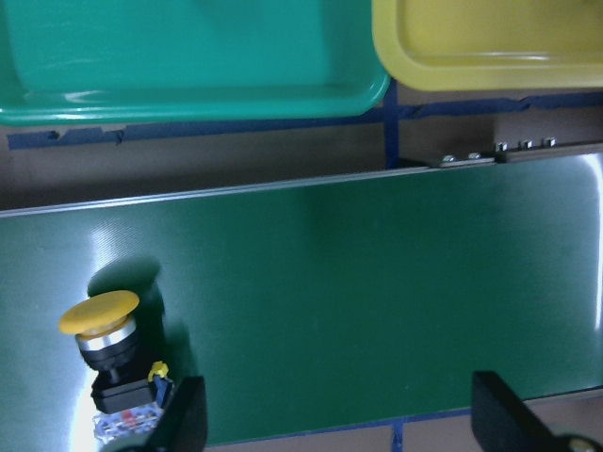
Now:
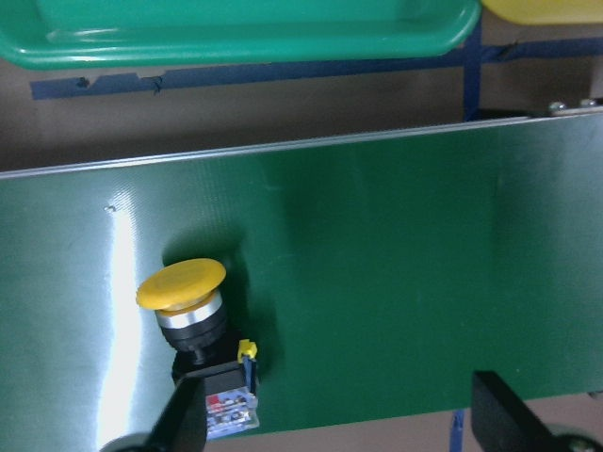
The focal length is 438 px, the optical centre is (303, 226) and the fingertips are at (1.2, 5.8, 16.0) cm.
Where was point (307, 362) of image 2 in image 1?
[218, 381]
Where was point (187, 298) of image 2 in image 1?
[99, 323]
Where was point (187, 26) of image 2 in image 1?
[145, 90]
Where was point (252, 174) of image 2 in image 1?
[167, 218]
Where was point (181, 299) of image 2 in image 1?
[93, 325]
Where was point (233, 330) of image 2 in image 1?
[147, 352]
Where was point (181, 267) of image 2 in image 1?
[99, 298]
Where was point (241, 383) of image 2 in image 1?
[151, 399]
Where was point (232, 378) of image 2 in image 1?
[142, 394]
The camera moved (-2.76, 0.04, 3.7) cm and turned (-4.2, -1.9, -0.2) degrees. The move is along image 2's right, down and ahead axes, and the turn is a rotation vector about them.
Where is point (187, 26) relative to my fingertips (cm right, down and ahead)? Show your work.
In image 1: (145, 90)
Lens distortion: small
With the camera's turn undone = (145, 90) rotated by (4.2, 1.9, 0.2) degrees = (158, 55)
Parallax in x = 158 - 187 = -29 px
Pixels from centre = 158 - 303 = -145 px
Depth = (focal length · move right - pixels from centre · move ahead) / parallax = (438 · (-2.76) - (-145) · 3.7) / (-29) = (-1208.88 - (-536.5)) / (-29) = -672.38 / (-29) = 23.2 cm
Right of the camera = (x - centre x) · depth / focal length = (187 - 303) · 23.2 / 438 = -6.1 cm
Down from the camera = (y - centre y) · depth / focal length = (26 - 226) · 23.2 / 438 = -10.6 cm
From the fingertips = (right, down, depth) - fingertips = (-6.1, -10.6, 23.2) - (1.2, 5.8, 16.0) = (-7.3, -16.4, 7.2) cm
Between the fingers? no
